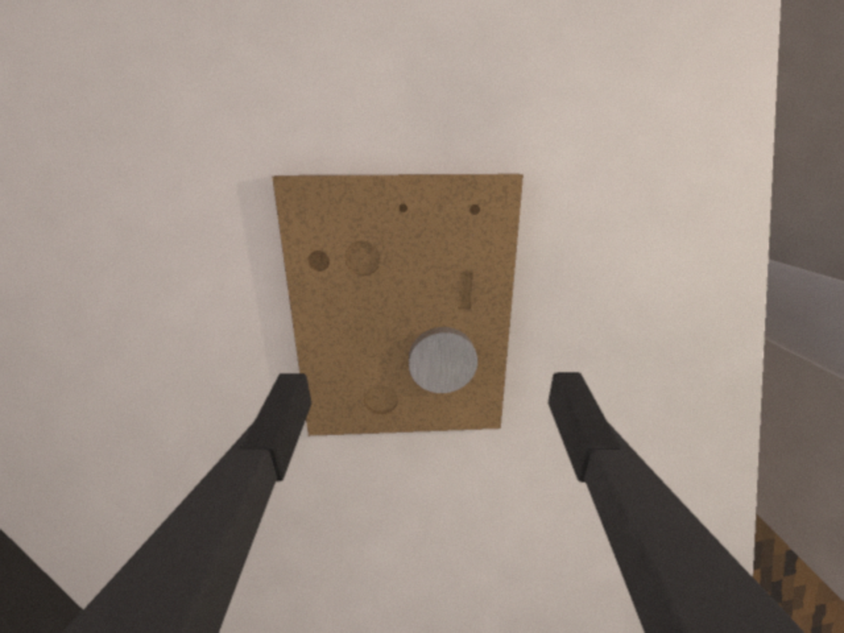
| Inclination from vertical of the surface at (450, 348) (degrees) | 90 |
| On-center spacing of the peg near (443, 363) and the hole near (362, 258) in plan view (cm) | 8.4 |
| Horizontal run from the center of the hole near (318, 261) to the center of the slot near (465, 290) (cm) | 9.1 |
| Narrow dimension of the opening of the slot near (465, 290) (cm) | 0.8 |
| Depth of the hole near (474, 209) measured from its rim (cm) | 0.4 |
